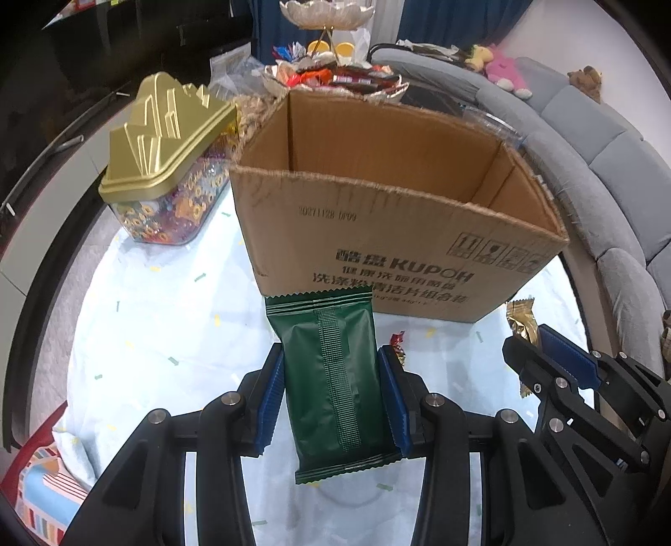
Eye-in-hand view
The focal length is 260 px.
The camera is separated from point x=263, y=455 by 0.175 m.
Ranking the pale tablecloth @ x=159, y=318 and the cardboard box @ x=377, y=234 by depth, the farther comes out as the pale tablecloth.
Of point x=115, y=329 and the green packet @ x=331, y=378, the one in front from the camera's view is the green packet @ x=331, y=378.
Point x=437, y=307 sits 0.222 m from the camera.
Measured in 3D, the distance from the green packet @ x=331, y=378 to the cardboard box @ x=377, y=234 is 0.087 m.
